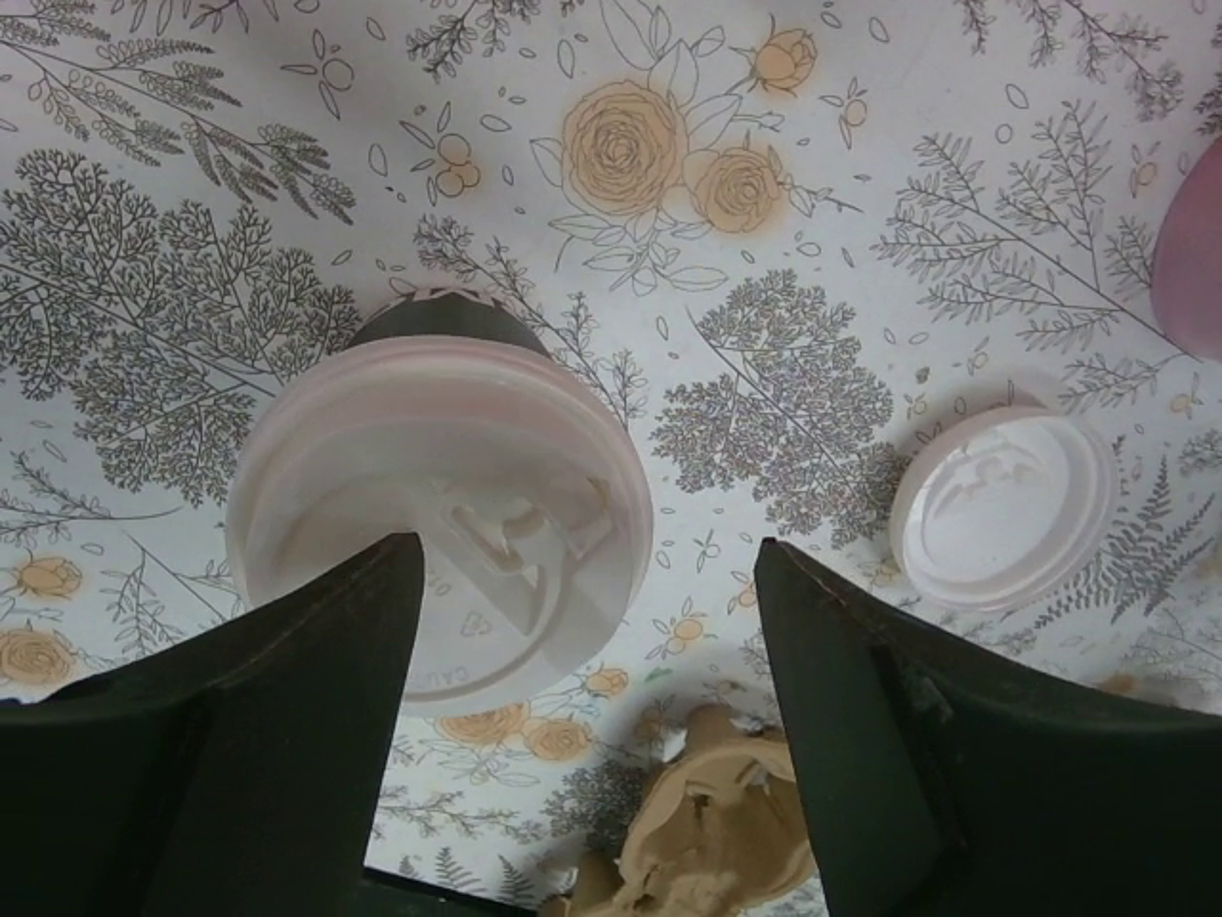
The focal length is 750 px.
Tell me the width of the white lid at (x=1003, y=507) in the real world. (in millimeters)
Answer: 91 millimeters
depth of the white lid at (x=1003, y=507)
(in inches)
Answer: 12.2 inches
